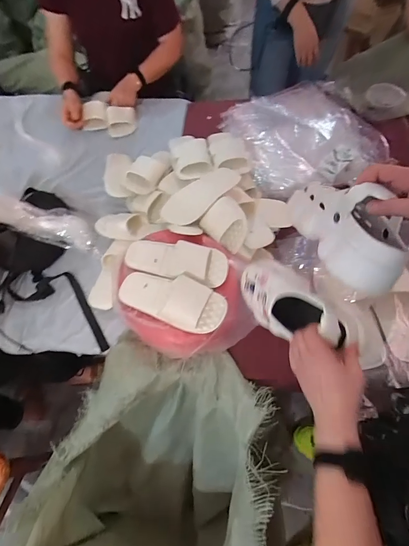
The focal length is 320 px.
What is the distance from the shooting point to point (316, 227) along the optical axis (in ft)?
1.71

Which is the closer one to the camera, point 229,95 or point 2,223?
point 2,223

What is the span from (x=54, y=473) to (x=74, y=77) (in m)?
1.61

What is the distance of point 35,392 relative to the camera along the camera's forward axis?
140.6cm

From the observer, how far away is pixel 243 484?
65.5cm

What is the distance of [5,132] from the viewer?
1.23 metres

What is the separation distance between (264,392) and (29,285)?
2.227 ft

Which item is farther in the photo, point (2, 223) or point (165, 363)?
point (2, 223)

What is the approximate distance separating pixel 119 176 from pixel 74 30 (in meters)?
0.88

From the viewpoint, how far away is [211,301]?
67.8 centimetres

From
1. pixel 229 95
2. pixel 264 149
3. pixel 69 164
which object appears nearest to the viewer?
pixel 264 149

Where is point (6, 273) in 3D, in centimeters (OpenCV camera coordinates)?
(-53.7, 0.1, 86.2)

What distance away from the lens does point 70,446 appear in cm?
84.0

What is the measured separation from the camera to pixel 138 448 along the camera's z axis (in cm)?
103.5

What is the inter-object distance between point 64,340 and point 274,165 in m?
0.77

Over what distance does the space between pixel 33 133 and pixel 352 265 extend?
1290 mm

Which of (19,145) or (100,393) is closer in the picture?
(100,393)

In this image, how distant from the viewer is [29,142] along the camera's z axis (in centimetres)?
121.9

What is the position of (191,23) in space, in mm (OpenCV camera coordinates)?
(-92, -1788, 2283)

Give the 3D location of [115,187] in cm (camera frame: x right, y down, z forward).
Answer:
(-26.0, -25.0, 93.1)

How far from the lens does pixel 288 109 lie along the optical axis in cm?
110.0

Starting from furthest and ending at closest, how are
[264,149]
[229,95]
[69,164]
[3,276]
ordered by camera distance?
[229,95] → [69,164] → [264,149] → [3,276]

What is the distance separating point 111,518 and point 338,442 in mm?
875
